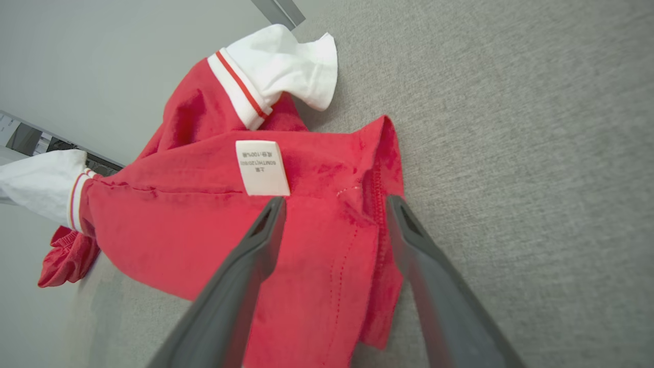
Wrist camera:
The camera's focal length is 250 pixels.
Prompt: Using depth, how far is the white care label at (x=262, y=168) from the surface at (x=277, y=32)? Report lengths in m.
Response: About 0.12m

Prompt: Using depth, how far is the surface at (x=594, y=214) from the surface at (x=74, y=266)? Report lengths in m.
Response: About 0.61m

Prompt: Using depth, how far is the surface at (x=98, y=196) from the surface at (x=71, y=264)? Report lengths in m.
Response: About 0.31m

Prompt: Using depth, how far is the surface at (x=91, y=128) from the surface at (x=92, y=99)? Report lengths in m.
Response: About 0.17m

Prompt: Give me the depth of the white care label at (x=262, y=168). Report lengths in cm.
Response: About 14cm

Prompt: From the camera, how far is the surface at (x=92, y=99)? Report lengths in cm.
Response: About 82cm

